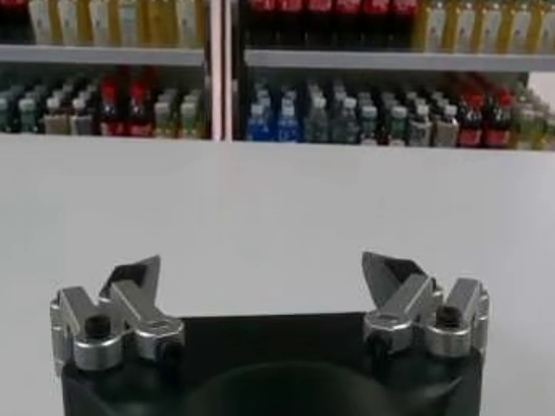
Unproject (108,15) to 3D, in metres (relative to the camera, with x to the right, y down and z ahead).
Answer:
(-0.422, -0.481, 1.287)

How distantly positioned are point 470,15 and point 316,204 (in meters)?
1.050

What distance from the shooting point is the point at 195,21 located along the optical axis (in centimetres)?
129.3

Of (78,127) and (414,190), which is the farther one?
(78,127)

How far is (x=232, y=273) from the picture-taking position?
0.371 meters

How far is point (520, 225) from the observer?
0.442 meters

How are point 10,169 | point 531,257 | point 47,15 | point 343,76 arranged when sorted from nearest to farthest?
point 531,257 < point 10,169 < point 47,15 < point 343,76

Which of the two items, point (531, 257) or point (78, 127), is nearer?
point (531, 257)

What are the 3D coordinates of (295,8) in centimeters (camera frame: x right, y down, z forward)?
(4.4, -49.8, 129.4)

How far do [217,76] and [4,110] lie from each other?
60.3 centimetres

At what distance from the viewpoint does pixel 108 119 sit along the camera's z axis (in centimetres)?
138.6

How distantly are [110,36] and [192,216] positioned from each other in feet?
3.402

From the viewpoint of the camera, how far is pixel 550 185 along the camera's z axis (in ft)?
1.679

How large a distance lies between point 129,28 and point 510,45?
968mm

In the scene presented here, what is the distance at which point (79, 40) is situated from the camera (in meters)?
1.309

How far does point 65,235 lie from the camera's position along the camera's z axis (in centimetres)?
40.5

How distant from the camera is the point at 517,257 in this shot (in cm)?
40.1

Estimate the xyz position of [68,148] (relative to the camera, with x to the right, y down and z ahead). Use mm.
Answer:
(-219, -62, 546)

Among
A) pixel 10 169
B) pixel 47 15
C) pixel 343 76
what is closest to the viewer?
pixel 10 169

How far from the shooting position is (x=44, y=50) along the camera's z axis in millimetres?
1280

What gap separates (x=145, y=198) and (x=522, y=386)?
0.321 meters

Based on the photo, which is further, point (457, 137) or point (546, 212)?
point (457, 137)

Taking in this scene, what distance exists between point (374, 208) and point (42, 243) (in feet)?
0.890
